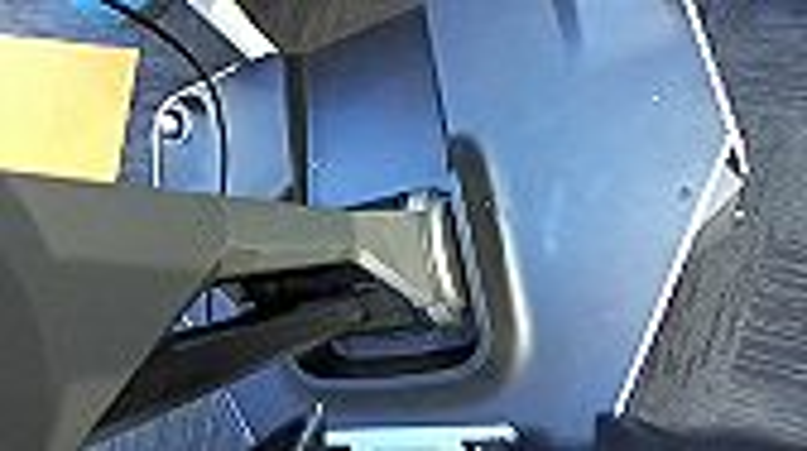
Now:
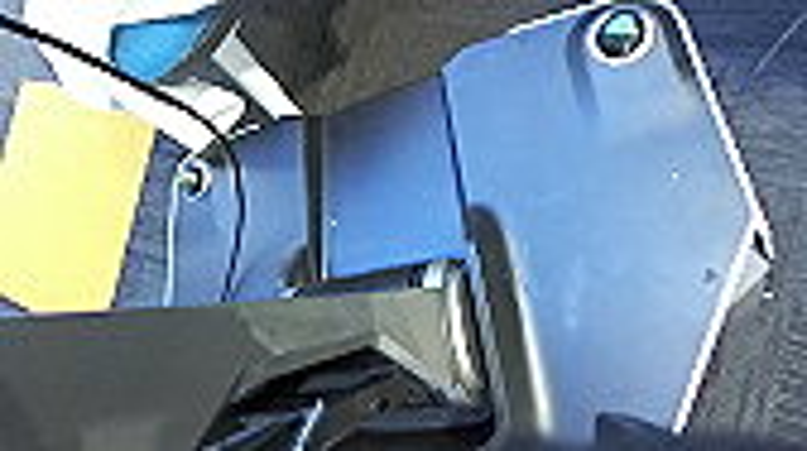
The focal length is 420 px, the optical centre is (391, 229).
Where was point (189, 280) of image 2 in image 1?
hidden
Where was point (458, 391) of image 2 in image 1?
[439, 307]
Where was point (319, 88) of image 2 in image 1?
[300, 28]
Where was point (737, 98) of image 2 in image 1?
[723, 25]
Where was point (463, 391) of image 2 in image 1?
[444, 307]
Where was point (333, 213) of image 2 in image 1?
[317, 154]
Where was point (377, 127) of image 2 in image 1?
[358, 64]
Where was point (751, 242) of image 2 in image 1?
[727, 156]
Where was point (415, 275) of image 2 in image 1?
[398, 204]
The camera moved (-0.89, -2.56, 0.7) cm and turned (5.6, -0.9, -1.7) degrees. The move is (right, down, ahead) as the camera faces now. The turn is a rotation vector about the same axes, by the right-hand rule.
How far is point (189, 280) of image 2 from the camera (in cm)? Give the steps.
Same point in image 1: hidden, so can't triangulate
Depth by eye ≈ 55.4 cm
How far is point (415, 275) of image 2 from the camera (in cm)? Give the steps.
Same point in image 1: (398, 204)
Lens distortion: small
With the camera's turn undone = (398, 204) rotated by (-5.6, 0.9, 1.7) degrees = (405, 245)
Shift in y = 245 - 275 = -30 px
Pixels from centre = 245 - 229 = 16 px
Depth = (focal length * move down - pixels from centre * move ahead) / shift = (420 * (-2.56) - 16 * 0.7) / (-30) = (-1075.2 - 11.2) / (-30) = -1086.4 / (-30) = 36.2 cm
